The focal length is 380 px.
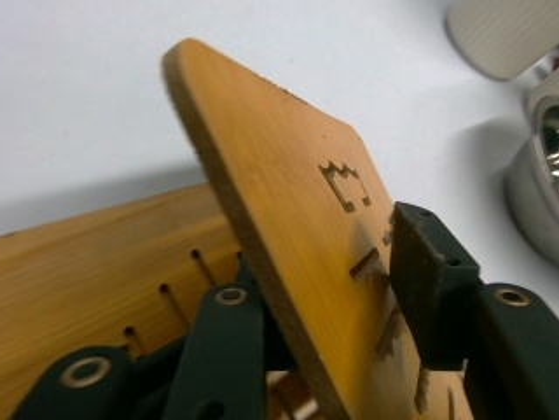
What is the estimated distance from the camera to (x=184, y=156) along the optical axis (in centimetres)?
16.6

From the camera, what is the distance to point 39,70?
0.521ft

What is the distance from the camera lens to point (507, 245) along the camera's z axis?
223 mm

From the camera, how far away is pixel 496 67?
0.964 ft

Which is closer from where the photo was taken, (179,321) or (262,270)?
(262,270)

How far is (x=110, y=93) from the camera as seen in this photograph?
16.6 cm

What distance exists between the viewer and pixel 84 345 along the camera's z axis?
11.7 centimetres

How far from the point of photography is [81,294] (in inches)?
4.85

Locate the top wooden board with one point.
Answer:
(294, 200)

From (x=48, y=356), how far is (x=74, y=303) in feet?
0.05

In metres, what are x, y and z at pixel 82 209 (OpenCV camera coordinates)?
(-0.070, 0.000, 0.142)

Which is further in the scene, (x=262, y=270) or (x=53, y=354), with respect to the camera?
(x=53, y=354)

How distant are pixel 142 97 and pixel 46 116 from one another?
3.7cm

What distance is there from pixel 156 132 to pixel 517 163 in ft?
0.71

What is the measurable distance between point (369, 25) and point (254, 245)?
0.26 m

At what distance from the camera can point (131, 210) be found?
142mm

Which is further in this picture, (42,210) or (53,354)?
(42,210)

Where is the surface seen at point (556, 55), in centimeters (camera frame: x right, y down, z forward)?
(30.5, -17.1, 38.8)
